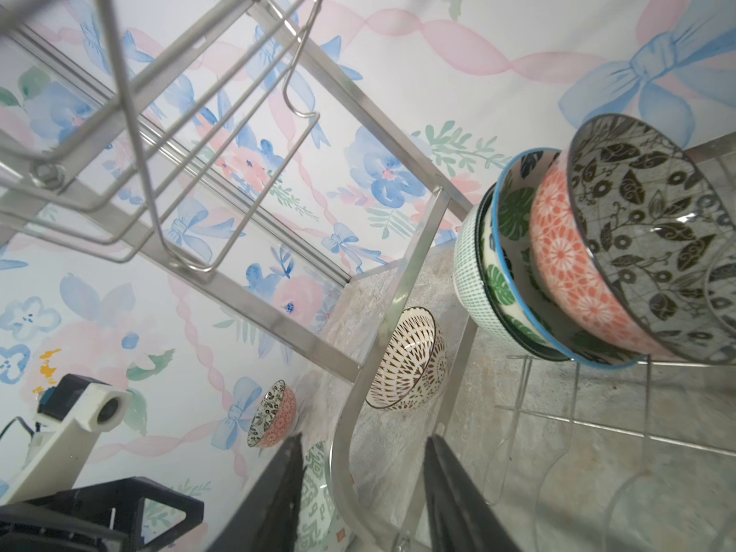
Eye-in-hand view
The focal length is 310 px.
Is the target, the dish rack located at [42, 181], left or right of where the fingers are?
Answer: Easy: left.
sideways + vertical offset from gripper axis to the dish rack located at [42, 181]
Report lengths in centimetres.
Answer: You'd move 13.0 cm to the left and 6.4 cm up.
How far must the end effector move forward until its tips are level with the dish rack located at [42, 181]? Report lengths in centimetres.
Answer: 7.0 cm or so.
